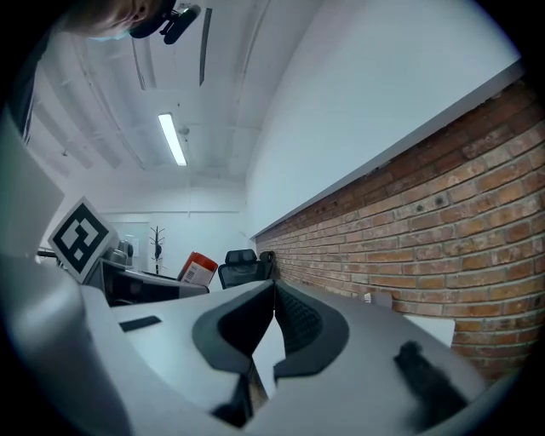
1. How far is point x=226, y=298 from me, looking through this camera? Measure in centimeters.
About 7.2 cm
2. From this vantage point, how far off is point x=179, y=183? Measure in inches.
About 112.8 in
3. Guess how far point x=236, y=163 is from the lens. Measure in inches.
About 116.3 in
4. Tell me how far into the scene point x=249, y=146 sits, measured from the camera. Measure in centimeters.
About 246.0 cm
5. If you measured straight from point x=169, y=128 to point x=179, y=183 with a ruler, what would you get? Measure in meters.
About 1.815 m
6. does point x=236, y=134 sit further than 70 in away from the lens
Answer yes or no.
Yes
